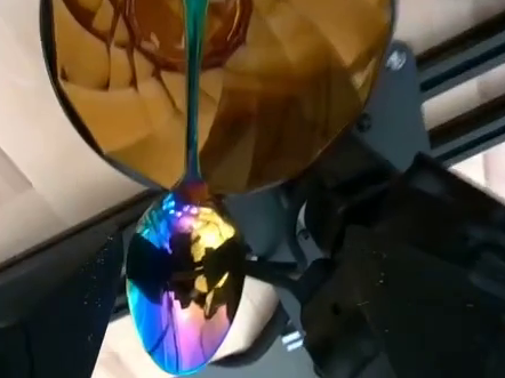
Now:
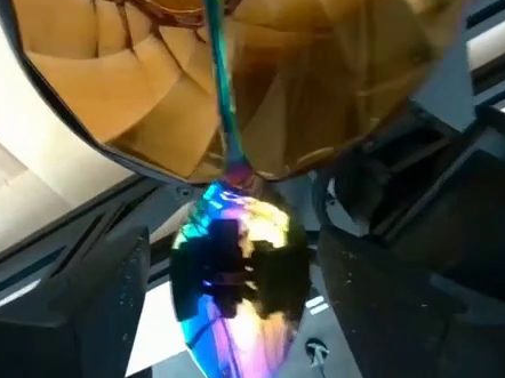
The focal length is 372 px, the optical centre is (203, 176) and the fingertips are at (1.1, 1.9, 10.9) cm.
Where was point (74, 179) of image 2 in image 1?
[73, 200]
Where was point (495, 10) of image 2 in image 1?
[446, 78]
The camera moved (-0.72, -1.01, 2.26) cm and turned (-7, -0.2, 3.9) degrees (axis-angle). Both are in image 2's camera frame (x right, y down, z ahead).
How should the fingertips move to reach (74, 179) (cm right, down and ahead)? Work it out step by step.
Match in image 1: (73, 200)
Lens distortion: small
With the camera's turn undone = (73, 200) rotated by (7, 0.2, -3.9) degrees = (75, 163)
Disparity in y = 163 - 179 = -16 px
Pixels from centre = 163 - 176 = -13 px
Depth = (focal length * move down - pixels from centre * move ahead) / disparity = (372 * (-1.01) - (-13) * 2.26) / (-16) = (-375.72 - (-29.38)) / (-16) = -346.34 / (-16) = 21.6 cm
Right of the camera = (x - centre x) * depth / focal length = (74 - 203) * 21.6 / 372 = -7.5 cm
Down from the camera = (y - centre y) * depth / focal length = (179 - 176) * 21.6 / 372 = 0.2 cm
Offset = (right, down, depth) - fingertips = (-7.5, 0.2, 21.6) - (1.1, 1.9, 10.9) = (-8.6, -1.7, 10.7) cm
Would closing now pinch that exact spot? no
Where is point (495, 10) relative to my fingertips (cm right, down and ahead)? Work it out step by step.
Match in image 1: (446, 78)
Lens distortion: small
With the camera's turn undone = (446, 78) rotated by (7, 0.2, -3.9) degrees = (449, 10)
Disparity in x = 449 - 495 = -46 px
Pixels from centre = 449 - 203 = 246 px
Depth = (focal length * move right - pixels from centre * move ahead) / disparity = (372 * (-0.72) - 246 * 2.26) / (-46) = (-267.84 - 555.96) / (-46) = -823.8 / (-46) = 17.9 cm
Right of the camera ~ 14.3 cm
Down from the camera ~ -8.1 cm
Offset = (right, down, depth) - fingertips = (14.3, -8.1, 17.9) - (1.1, 1.9, 10.9) = (13.2, -10.0, 7.0) cm
Would closing now pinch that exact spot? no
